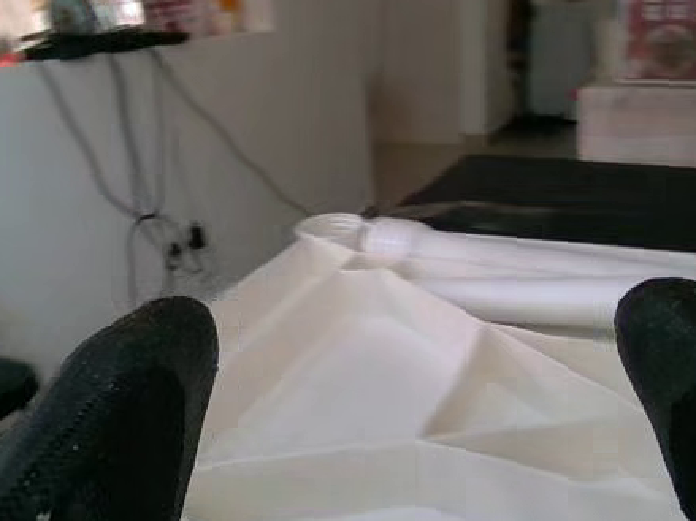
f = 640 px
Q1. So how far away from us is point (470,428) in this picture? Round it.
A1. 11 inches

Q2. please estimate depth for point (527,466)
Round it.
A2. 10 inches

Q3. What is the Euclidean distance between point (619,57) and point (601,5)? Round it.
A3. 4 inches

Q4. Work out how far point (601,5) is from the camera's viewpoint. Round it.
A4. 44 inches

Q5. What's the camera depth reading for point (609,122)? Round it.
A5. 46 inches

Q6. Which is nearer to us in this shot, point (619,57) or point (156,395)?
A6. point (156,395)

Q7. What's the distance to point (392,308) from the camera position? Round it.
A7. 14 inches

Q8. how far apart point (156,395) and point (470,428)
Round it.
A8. 8 inches

